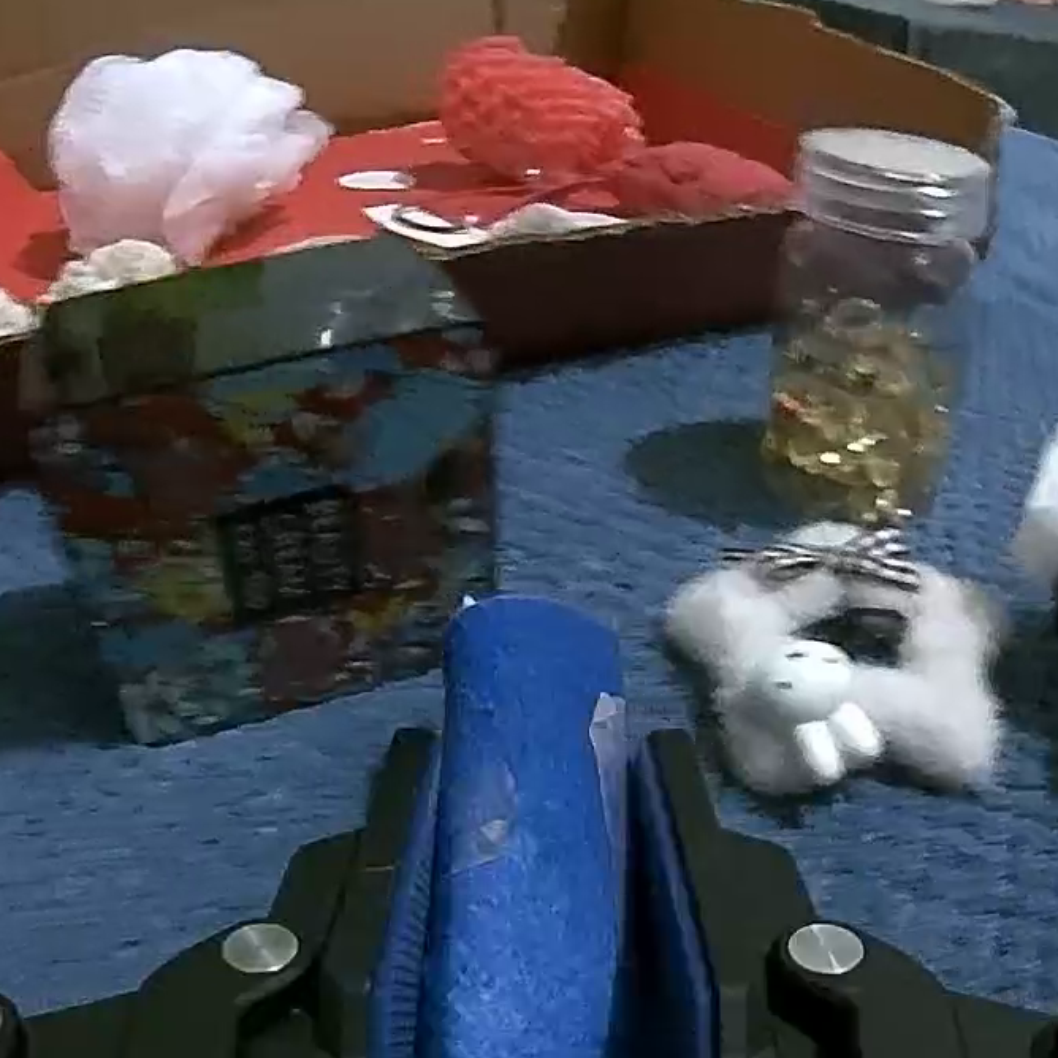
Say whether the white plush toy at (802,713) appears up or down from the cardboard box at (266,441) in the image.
Down
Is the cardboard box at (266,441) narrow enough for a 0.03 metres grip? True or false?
False
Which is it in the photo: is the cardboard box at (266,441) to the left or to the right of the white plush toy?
Left
